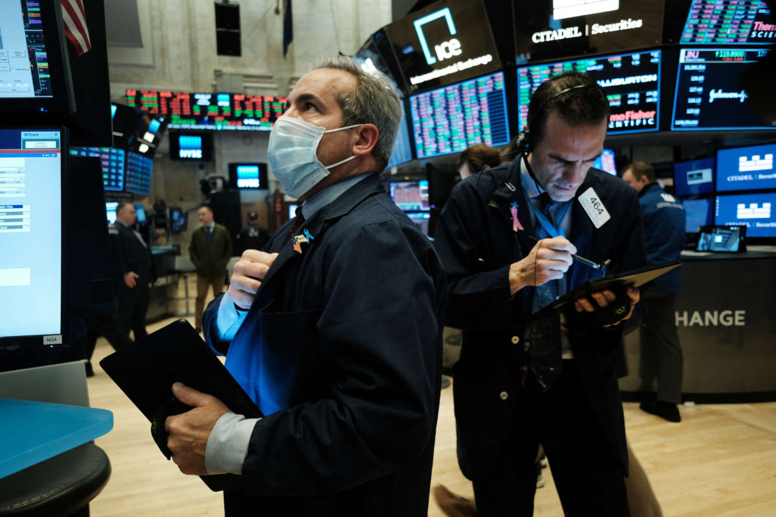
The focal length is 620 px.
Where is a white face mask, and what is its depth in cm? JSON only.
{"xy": [298, 154], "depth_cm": 112.2}
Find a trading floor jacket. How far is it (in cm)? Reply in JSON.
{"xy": [504, 316], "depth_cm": 134.0}
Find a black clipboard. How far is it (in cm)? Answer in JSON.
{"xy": [171, 368], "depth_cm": 90.5}
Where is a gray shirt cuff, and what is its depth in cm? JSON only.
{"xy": [228, 443], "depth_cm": 86.6}
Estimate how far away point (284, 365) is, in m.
0.956
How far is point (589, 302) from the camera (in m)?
1.314
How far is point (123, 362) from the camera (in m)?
0.894
